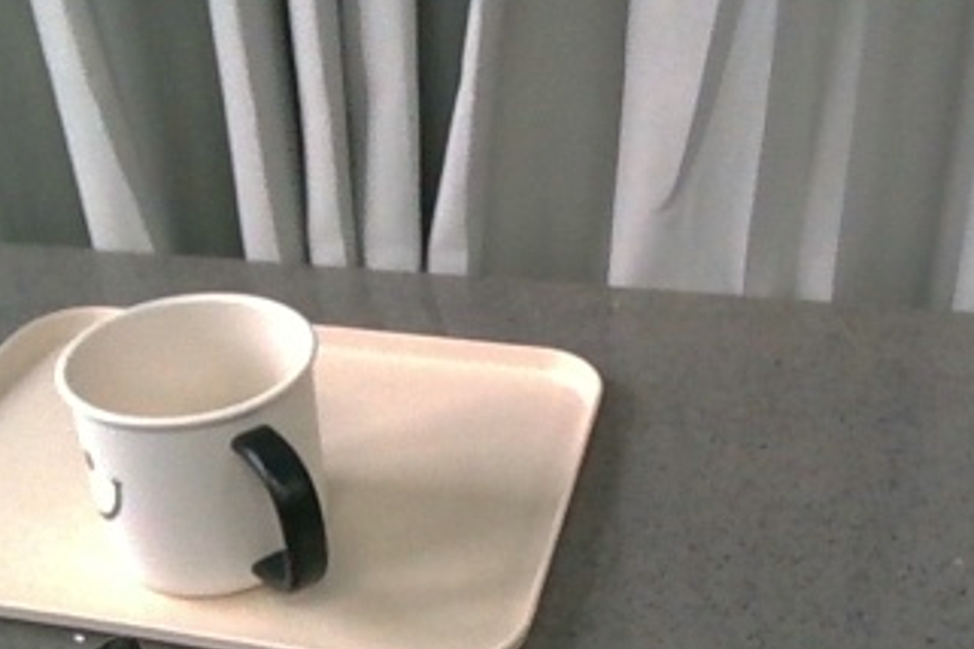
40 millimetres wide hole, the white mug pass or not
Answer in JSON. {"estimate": false}
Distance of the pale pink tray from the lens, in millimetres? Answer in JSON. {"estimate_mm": 559}
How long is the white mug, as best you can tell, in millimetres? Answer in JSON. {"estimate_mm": 120}
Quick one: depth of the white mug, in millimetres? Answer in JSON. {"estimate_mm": 429}
